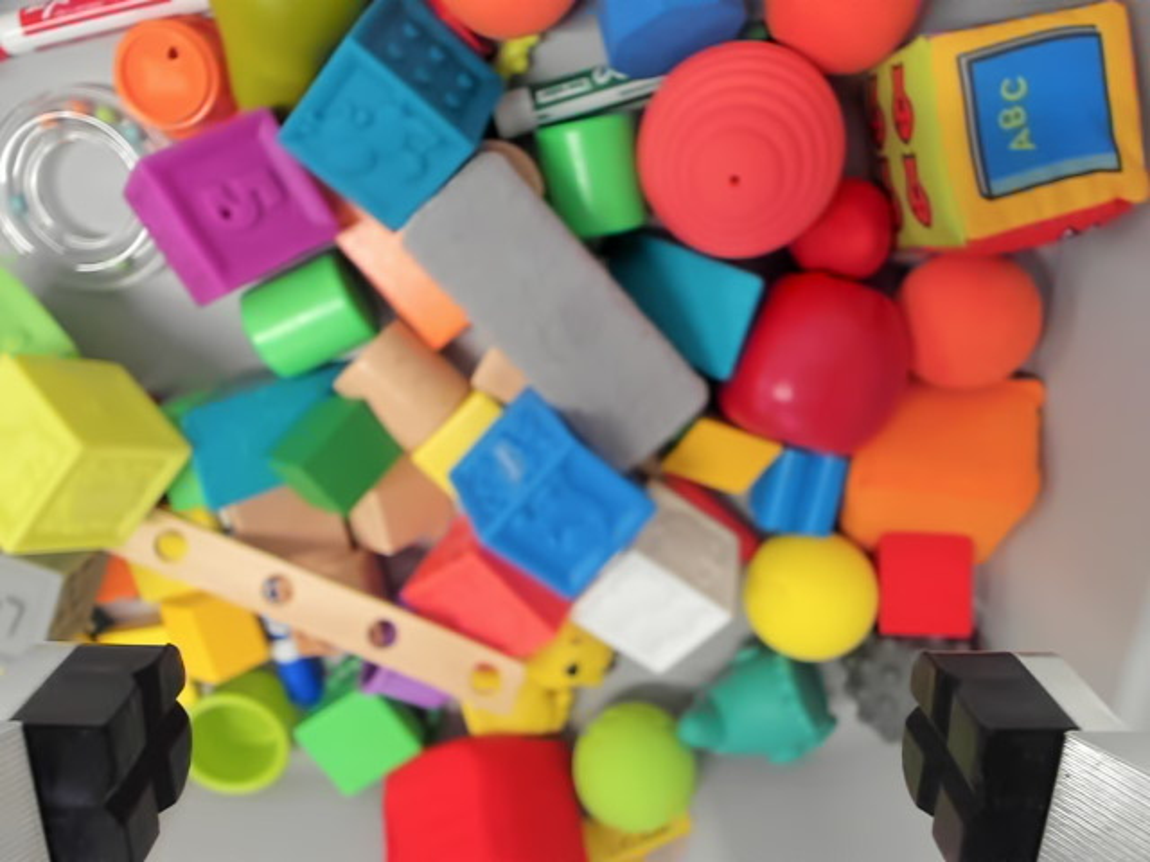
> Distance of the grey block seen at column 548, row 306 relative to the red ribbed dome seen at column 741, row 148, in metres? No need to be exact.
0.09 m
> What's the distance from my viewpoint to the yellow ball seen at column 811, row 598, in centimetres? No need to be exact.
40 cm
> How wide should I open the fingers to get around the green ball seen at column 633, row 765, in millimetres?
58 mm
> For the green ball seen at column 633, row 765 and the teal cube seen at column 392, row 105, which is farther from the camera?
the green ball
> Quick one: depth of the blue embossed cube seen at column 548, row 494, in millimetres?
340 mm
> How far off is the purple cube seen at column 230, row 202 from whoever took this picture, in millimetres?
342 mm
